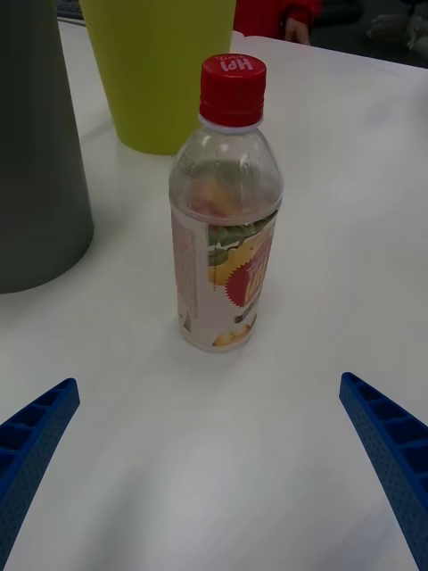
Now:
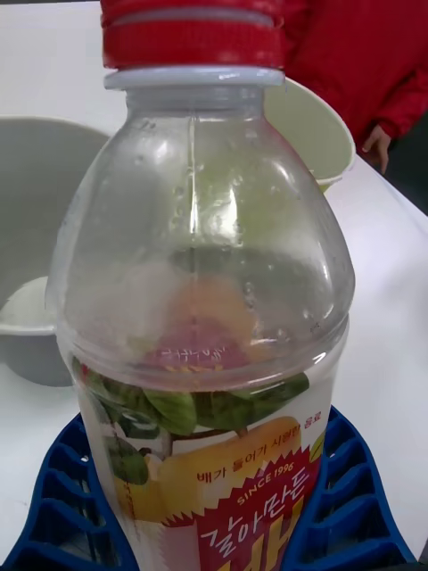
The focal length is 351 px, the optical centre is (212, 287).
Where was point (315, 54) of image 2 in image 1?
out of view
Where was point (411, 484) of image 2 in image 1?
out of view
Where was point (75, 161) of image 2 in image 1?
out of view
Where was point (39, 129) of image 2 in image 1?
out of view
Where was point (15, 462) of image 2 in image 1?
out of view
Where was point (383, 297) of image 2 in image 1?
[365, 121]
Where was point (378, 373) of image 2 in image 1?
[392, 176]
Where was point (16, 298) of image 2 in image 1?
out of view
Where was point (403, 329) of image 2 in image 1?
[401, 137]
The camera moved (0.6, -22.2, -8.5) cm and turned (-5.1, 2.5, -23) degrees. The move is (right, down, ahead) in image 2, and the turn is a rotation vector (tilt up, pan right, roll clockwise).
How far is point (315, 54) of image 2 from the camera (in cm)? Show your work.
Same point in image 1: out of view, so can't triangulate
Depth ≈ 88.4 cm
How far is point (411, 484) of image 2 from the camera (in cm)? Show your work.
Same point in image 1: out of view, so can't triangulate
Depth ≈ 47.5 cm
